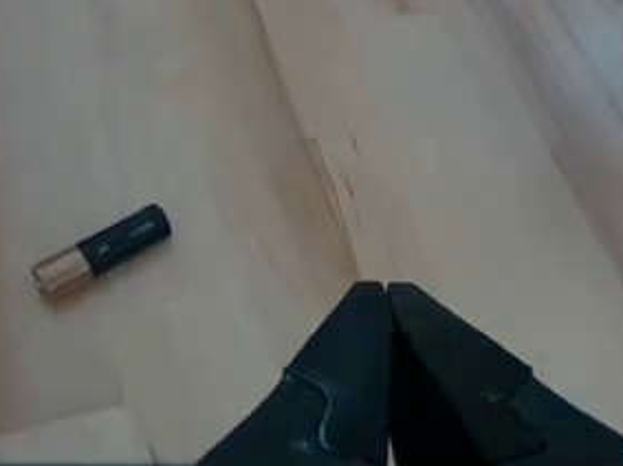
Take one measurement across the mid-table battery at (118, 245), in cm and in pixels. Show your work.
Physical span ≈ 5.0 cm
Opposite edges: (36, 289), (167, 220)
Apparent span = √((167 - 36)² + (289 - 220)²) = 148 px
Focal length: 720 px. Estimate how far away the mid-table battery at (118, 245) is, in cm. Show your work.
Distance from the camera = focal length × physical span / apparent span = 720 × 5.0 / 148 = 24.3 cm
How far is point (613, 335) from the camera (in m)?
0.283
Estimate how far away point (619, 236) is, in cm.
31.1
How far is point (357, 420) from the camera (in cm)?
6.3
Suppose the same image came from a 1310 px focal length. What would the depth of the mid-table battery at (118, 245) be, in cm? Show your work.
Distance from the camera = focal length × physical span / apparent span = 1310 × 5.0 / 148 = 44.3 cm
